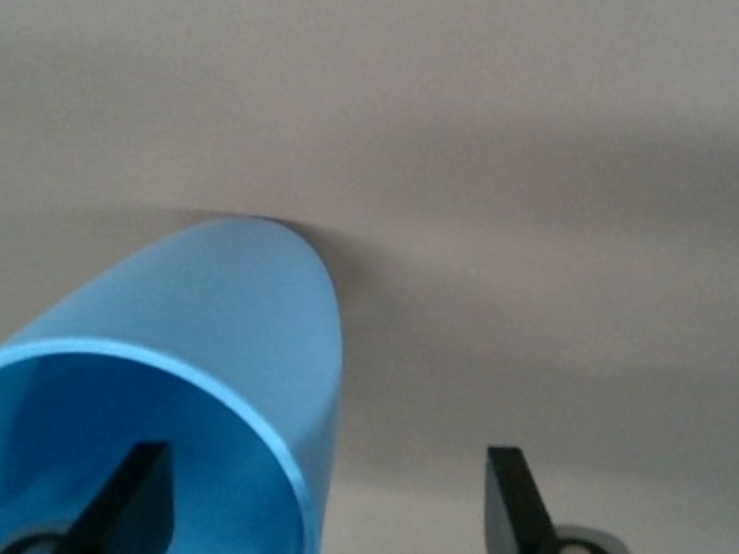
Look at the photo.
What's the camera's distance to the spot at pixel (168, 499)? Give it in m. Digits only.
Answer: 0.161
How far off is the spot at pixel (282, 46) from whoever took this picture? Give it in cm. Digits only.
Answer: 20.4
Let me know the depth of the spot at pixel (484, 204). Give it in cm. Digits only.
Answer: 21.7
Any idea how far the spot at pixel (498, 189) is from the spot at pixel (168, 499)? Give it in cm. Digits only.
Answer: 12.1
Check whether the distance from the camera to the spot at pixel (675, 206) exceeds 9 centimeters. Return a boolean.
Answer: true
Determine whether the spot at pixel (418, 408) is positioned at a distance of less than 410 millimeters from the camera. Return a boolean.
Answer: true
